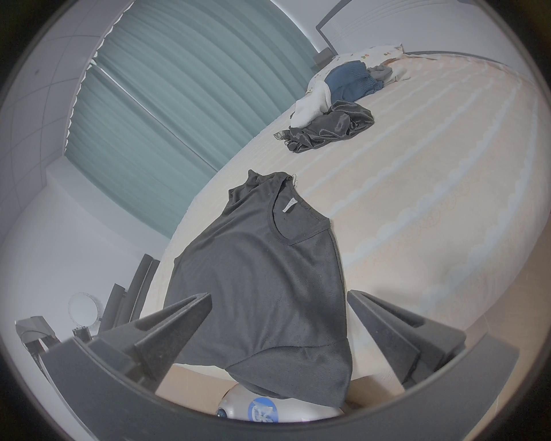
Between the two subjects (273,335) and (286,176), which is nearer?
(273,335)

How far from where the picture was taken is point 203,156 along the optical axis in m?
1.55

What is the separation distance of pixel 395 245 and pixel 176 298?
538 millimetres

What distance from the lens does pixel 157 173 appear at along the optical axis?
157.9 centimetres

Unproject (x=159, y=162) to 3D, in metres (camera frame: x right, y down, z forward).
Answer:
(-1.441, -0.719, 1.496)

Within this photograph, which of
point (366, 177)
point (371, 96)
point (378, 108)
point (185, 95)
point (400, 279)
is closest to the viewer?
point (400, 279)

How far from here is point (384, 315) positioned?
0.05 m

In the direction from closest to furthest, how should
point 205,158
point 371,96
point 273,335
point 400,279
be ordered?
point 400,279
point 273,335
point 371,96
point 205,158

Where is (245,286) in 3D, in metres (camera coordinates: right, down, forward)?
(-0.048, 0.107, 0.224)

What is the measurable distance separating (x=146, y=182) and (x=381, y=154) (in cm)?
245.7

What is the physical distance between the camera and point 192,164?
158.4cm

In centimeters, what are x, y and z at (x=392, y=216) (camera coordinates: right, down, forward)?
(12.9, -0.4, 13.8)

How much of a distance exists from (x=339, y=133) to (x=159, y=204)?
8.089 ft

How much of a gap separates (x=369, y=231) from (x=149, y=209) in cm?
273.5

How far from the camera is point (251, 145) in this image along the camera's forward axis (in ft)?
3.25

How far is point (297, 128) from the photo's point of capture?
0.36m

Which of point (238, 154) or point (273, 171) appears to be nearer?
point (273, 171)

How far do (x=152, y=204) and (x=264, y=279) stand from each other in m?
2.51

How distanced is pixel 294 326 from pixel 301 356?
0.03 meters

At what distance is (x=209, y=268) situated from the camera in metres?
0.33

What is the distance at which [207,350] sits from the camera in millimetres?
189

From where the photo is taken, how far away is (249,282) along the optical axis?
224mm

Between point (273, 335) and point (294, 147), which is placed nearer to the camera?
point (273, 335)
